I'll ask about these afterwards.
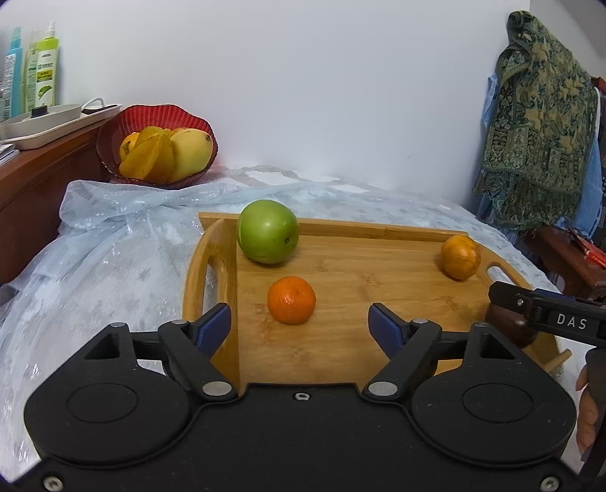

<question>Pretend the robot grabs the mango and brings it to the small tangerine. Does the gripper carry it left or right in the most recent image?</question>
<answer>right</answer>
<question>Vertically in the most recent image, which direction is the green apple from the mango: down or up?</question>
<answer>down</answer>
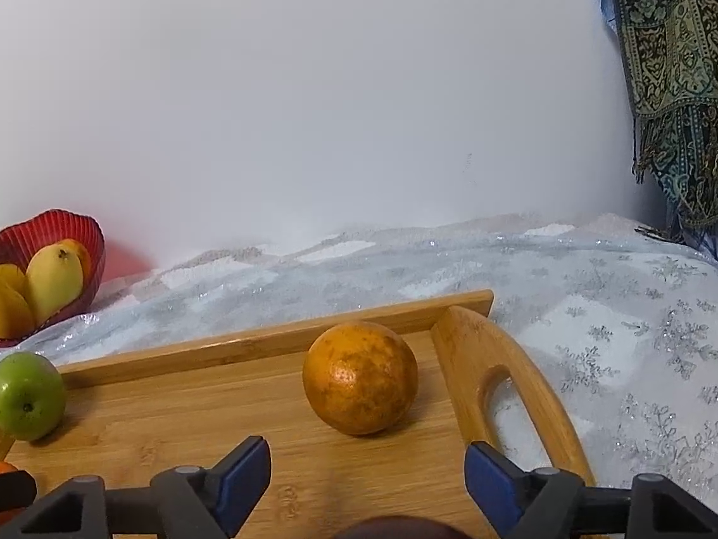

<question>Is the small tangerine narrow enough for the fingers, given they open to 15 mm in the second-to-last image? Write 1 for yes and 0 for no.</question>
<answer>0</answer>
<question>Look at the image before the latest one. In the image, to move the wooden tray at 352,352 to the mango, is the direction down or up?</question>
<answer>up</answer>
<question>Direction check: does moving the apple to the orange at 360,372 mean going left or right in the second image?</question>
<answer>right</answer>
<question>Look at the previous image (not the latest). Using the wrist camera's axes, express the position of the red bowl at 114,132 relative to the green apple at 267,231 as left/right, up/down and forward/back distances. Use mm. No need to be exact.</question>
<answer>left: 295 mm, then up: 178 mm, then forward: 147 mm</answer>
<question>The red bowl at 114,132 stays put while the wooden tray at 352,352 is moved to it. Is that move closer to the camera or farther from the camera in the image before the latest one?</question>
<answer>farther</answer>
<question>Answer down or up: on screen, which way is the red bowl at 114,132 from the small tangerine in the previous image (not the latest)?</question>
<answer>up</answer>
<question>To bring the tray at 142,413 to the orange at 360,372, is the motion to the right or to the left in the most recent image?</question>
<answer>right</answer>
